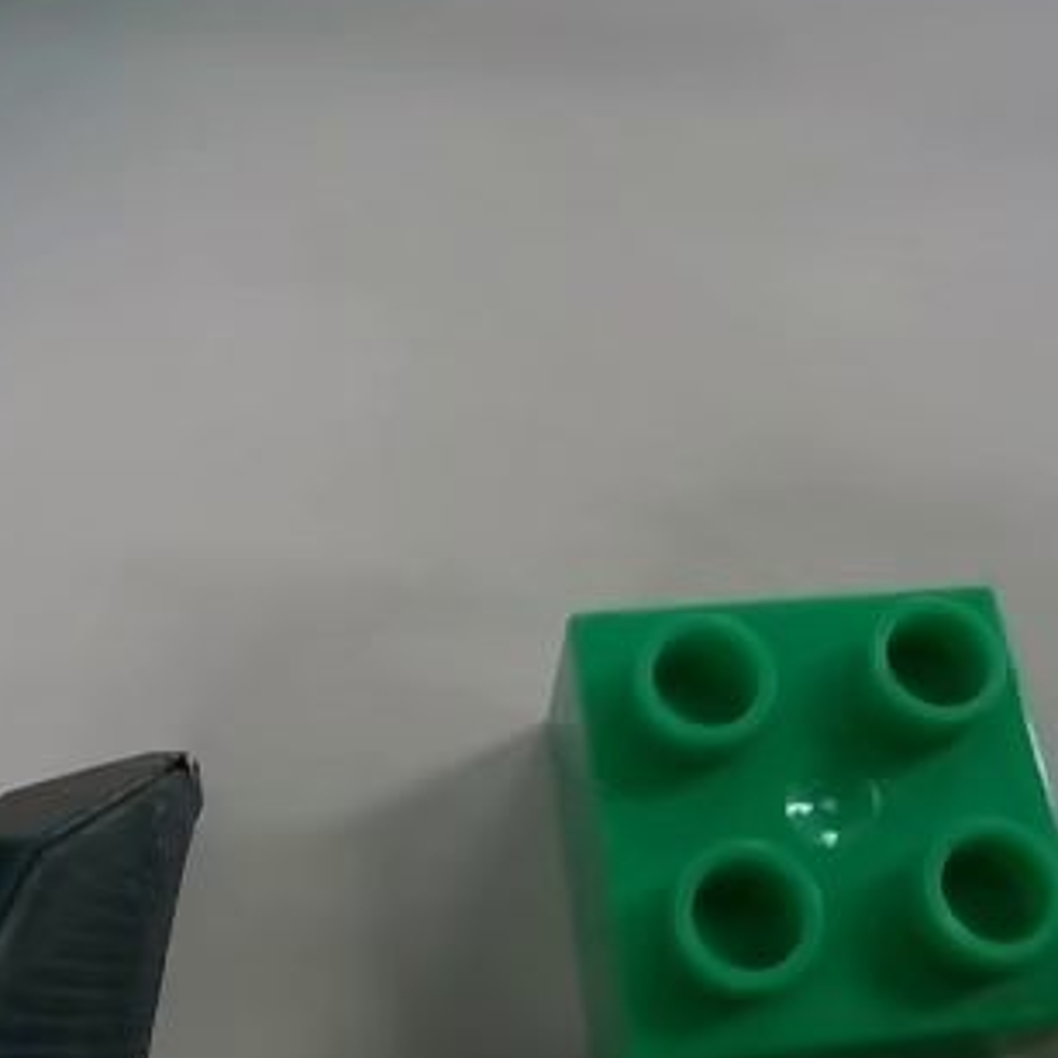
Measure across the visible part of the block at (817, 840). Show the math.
True size: about 3.1 cm
Endpoints: (778, 602), (853, 1051)
Apparent size = sqrt((853 - 778)^2 + (1051 - 602)^2) = 455 px
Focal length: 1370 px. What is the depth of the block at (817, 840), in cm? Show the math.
Depth = focal length * true size / apparent size = 1370 * 3.1 / 455 = 9.3 cm
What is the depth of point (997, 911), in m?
0.09
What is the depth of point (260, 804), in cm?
11.0
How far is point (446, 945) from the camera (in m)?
0.11
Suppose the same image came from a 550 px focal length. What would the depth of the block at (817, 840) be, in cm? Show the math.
Depth = focal length * true size / apparent size = 550 * 3.1 / 455 = 3.7 cm
